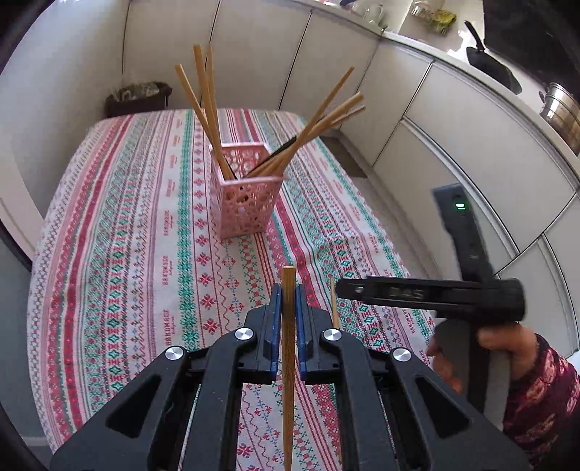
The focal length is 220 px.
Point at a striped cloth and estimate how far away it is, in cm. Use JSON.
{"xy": [133, 274], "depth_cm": 21.7}
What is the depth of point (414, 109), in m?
0.718
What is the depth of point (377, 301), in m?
0.150
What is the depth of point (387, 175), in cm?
94.2
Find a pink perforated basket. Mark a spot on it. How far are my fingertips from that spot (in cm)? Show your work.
Where the fingertips would meet: pixel (289, 295), depth ≈ 13.1 cm
Pink perforated basket: pixel (242, 203), depth ≈ 24.6 cm
Forward = object depth - fingertip depth = 24.6 - 13.1 = 11.5 cm
Right of the fingertips ≈ -5.3 cm
Down from the fingertips ≈ -7.2 cm
Total distance = sqrt(forward^2 + right^2 + down^2) = sqrt(11.5^2 + (-5.3)^2 + (-7.2)^2) = 14.6 cm
